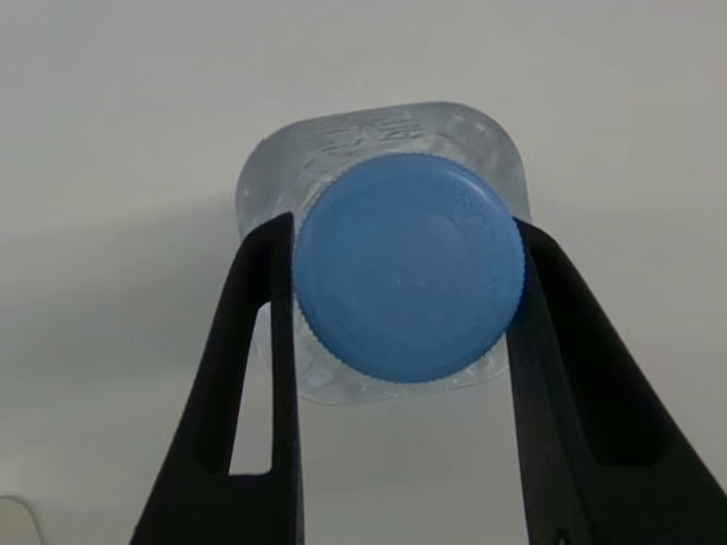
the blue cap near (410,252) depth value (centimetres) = 9.3
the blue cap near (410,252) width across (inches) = 1.1
